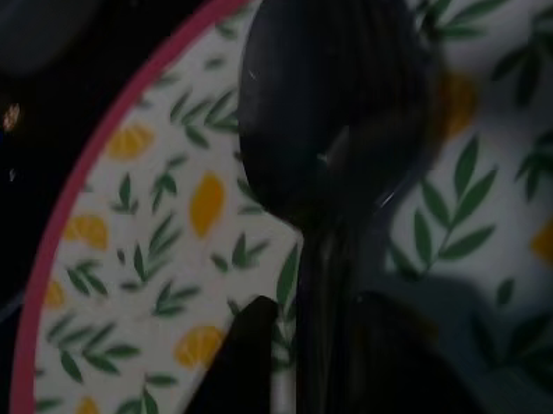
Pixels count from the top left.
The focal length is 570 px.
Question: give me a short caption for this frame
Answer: Dim close-up of dark cutlery over a plate with a leaf and fruit print.

Question: I need to know which of the spot at pixel (127,17) and the spot at pixel (532,29) is farther from the camera.
Answer: spot at pixel (127,17)

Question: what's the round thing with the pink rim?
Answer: a patterned plate

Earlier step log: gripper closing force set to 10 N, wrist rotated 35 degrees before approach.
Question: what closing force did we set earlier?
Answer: 10 N

Question: 3in — is the dark spoon at pixel (330,112) closer than that to the camera?
Answer: Nope.

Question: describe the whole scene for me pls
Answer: A dim, slightly blurry close-up looking down at a white plate with a pink rim, printed with green leaves and orange-yellow fruit. Dark cutlery with a spoon-shaped end lies across it, and dark gripper fingers show at the bottom. The area past the plate's edge is mostly black.

